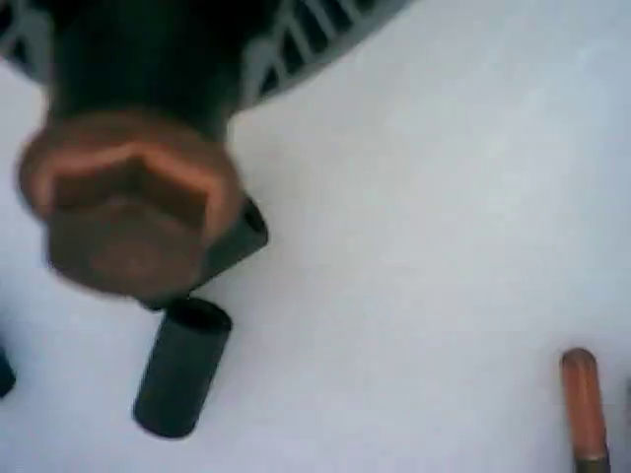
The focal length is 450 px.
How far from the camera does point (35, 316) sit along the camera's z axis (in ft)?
0.802

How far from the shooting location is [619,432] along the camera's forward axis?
22.6 centimetres

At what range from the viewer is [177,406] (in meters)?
0.212

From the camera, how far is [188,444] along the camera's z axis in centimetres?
21.7

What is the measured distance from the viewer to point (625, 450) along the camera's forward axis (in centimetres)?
22.2

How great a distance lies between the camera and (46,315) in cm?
24.5

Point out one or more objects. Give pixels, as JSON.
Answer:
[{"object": "black sleeve", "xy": [179, 379]}]

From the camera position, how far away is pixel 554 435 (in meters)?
0.224
